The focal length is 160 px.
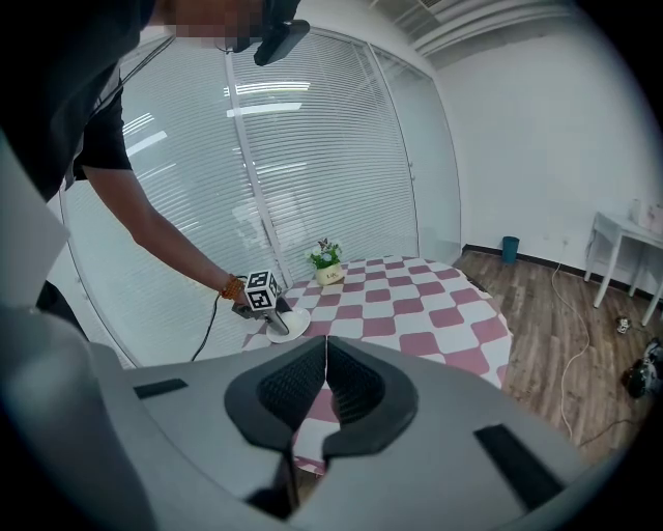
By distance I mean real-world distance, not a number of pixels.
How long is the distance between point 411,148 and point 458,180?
103.8cm

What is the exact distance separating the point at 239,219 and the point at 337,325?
596mm

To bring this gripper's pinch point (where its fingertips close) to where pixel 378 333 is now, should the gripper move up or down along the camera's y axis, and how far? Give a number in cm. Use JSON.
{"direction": "down", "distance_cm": 12.8}

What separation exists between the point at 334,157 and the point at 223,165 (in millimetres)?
554

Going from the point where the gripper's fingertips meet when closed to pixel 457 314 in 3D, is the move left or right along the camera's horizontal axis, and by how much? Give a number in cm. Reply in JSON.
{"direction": "right", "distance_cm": 33.8}

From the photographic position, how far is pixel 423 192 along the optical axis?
3.804 feet

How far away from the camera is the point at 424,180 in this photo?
114.0 centimetres

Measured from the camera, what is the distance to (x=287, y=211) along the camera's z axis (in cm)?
71.9

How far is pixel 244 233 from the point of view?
65.5 centimetres

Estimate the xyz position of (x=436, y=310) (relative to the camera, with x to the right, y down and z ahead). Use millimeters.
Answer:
(292, 132, 369)

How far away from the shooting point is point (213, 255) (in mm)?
609

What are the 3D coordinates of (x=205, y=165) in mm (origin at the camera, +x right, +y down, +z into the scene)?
(-531, -415, 502)

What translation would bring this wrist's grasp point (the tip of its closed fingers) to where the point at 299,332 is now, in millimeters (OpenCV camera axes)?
(-81, 155, 330)

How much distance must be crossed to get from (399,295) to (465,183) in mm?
2116

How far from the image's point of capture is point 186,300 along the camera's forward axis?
556mm

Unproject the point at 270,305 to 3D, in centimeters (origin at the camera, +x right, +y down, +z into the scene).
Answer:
(-14.9, 10.9, 37.5)

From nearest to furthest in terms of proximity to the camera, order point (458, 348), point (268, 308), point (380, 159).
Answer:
point (458, 348)
point (268, 308)
point (380, 159)

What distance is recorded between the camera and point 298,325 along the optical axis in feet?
1.510

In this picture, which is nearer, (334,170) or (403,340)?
(403,340)

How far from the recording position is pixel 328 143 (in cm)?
72.6

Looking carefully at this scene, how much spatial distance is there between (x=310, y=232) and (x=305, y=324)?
0.482 metres

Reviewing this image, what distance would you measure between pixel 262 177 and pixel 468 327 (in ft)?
2.960

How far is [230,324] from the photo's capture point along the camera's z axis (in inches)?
26.51

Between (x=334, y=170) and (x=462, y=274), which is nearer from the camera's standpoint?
(x=462, y=274)

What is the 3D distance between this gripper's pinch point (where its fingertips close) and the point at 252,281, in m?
0.327

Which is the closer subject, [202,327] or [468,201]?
[202,327]

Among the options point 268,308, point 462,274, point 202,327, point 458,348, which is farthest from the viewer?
point 202,327
